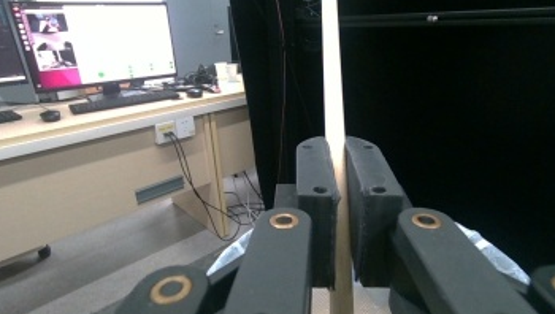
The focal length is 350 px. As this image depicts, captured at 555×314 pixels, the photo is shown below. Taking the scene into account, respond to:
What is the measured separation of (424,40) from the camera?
1.016 m

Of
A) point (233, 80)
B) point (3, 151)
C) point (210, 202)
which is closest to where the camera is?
point (3, 151)

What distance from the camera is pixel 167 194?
1568 mm

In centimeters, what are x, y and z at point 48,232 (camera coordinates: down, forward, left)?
(27.3, 130.9, 83.1)

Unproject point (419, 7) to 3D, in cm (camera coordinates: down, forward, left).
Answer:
(-45.0, 99.1, -42.6)

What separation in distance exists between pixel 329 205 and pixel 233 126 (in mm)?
1638

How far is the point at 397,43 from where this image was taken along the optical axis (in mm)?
1094

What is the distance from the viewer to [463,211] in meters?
1.087

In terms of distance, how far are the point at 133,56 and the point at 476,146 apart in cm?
152.0

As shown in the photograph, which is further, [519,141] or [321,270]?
[519,141]

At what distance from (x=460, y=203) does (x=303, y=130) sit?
0.669 meters

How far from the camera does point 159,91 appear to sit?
167.7 centimetres

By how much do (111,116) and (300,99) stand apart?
2.425ft

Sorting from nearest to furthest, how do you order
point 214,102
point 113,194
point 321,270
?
point 321,270 < point 113,194 < point 214,102

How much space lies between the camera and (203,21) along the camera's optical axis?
15.317 ft

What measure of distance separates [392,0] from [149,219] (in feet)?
5.688

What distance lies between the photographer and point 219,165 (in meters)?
1.684

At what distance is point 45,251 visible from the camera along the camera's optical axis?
1782mm

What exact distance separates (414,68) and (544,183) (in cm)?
49.1

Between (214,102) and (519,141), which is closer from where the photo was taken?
(519,141)

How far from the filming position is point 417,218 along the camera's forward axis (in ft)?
0.236

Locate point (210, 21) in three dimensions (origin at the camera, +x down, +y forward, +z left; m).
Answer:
(-1.862, 4.733, 0.919)

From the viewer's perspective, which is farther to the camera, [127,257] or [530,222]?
[127,257]
